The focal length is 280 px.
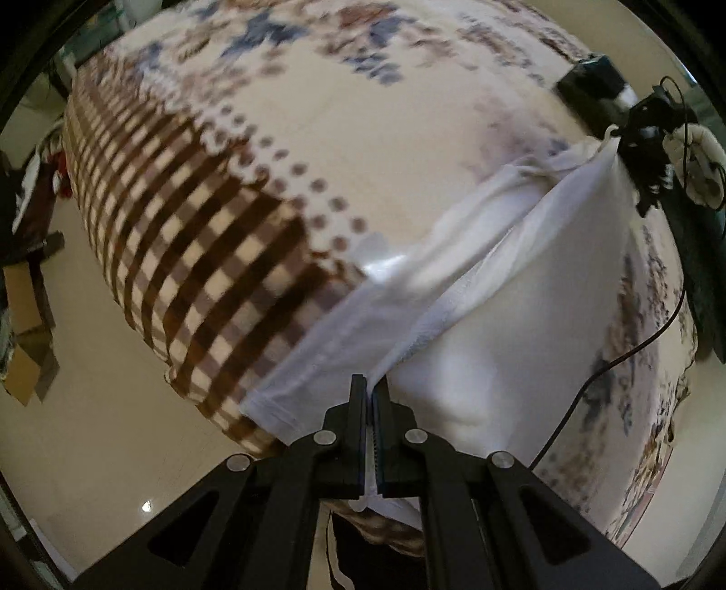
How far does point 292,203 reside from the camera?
18.3cm

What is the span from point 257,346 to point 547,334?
24.6cm

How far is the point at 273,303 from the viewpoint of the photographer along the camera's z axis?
177 millimetres

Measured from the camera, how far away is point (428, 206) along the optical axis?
206 mm

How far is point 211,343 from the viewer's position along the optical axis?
0.570 feet

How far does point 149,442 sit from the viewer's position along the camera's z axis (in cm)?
62.6

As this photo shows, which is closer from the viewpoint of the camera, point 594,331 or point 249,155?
point 249,155

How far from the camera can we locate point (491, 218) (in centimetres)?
20.5

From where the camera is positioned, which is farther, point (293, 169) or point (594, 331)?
point (594, 331)

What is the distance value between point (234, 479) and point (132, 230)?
224 millimetres

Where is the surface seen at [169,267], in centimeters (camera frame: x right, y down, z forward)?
(-14.5, -3.1, 16.9)

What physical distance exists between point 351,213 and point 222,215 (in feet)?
0.31

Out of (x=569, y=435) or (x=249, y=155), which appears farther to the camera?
(x=569, y=435)

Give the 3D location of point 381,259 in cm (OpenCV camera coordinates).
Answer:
(1.2, -3.4, 19.2)

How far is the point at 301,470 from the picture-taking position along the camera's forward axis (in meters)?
0.06

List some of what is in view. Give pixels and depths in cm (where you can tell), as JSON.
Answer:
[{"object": "white garment", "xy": [522, 291], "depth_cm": 21.3}, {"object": "patterned blanket", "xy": [354, 136], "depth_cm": 19.9}, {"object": "black cable", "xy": [581, 393]}, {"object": "sleeve-like strip", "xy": [318, 345], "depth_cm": 17.7}]

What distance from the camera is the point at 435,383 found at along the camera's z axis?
182mm

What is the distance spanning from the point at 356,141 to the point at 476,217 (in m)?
0.12
